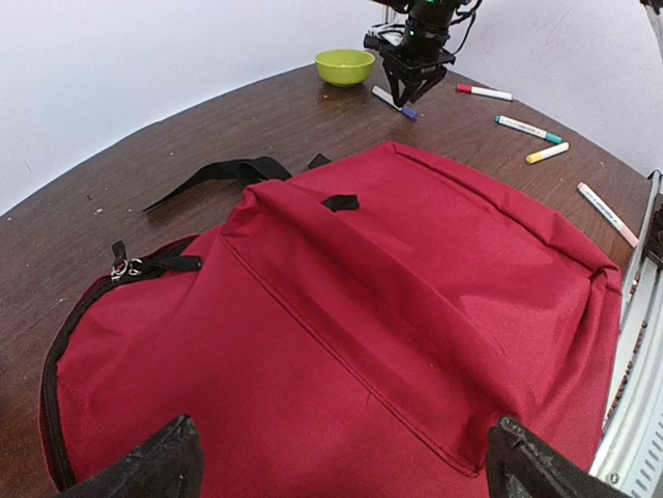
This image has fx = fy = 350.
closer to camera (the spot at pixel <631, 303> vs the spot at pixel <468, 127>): The spot at pixel <631, 303>
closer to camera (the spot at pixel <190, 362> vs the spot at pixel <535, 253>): The spot at pixel <190, 362>
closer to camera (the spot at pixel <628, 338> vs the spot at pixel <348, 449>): The spot at pixel <348, 449>
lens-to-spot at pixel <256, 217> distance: 0.225 meters
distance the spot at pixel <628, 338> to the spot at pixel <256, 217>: 0.377 meters
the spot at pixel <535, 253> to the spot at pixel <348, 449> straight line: 0.207 meters
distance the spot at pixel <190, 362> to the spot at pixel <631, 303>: 0.434 meters
